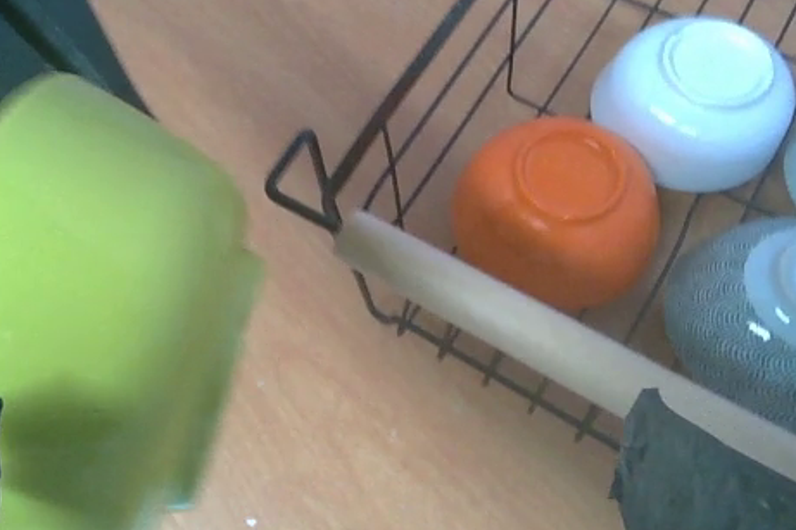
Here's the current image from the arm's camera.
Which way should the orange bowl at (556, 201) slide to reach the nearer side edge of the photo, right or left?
Right.
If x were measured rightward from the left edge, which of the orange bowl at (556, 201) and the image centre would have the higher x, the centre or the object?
The object.
